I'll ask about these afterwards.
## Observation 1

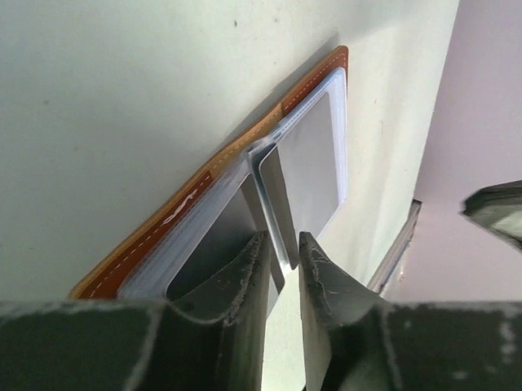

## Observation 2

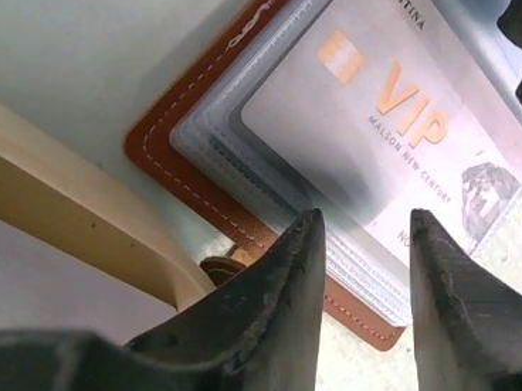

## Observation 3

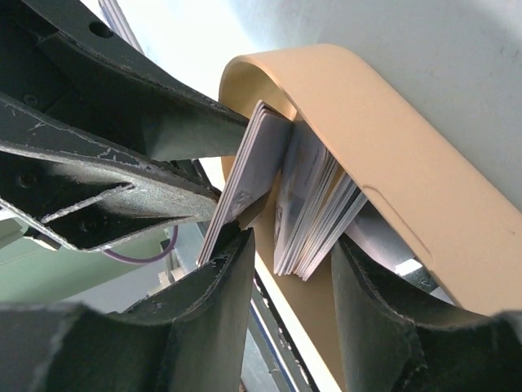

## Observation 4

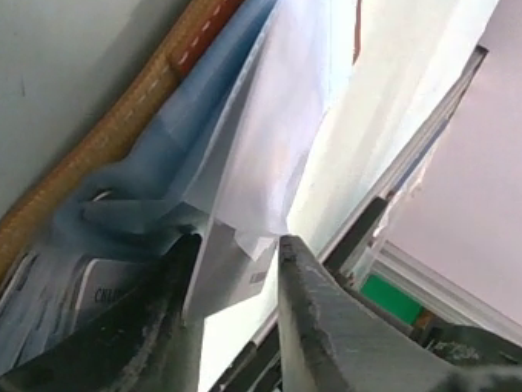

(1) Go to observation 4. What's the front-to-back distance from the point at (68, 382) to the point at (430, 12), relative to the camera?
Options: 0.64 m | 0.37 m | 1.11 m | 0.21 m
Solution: 0.21 m
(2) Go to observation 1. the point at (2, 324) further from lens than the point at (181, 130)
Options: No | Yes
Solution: No
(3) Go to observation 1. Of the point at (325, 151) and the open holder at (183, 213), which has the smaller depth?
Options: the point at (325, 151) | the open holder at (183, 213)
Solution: the open holder at (183, 213)
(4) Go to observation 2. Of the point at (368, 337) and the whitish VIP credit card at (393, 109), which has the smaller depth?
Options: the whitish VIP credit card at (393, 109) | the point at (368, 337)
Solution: the whitish VIP credit card at (393, 109)
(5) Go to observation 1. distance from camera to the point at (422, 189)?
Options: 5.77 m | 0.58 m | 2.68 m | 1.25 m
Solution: 0.58 m
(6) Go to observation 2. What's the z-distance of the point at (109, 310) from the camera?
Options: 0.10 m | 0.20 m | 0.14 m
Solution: 0.14 m
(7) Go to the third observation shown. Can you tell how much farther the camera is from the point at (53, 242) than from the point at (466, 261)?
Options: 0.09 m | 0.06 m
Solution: 0.09 m
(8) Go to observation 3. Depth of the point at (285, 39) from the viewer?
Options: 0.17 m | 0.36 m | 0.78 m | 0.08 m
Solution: 0.17 m
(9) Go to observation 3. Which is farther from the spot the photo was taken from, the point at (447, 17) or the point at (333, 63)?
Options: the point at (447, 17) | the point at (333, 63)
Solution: the point at (333, 63)
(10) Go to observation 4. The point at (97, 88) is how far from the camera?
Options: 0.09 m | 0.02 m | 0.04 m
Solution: 0.09 m
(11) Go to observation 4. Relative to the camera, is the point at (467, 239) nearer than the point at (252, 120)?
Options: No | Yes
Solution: No
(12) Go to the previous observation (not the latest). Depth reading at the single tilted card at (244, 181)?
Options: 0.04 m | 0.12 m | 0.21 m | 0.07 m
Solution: 0.12 m
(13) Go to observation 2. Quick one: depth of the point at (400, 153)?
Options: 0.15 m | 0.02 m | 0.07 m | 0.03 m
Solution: 0.15 m
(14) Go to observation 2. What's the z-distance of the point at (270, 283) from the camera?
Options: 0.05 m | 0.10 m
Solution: 0.10 m
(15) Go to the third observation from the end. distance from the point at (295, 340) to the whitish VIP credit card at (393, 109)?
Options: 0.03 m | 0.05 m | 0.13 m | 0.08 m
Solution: 0.08 m
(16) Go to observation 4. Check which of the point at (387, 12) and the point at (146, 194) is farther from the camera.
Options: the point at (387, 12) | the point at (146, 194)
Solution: the point at (387, 12)
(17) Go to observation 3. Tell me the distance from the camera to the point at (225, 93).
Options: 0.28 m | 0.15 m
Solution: 0.15 m
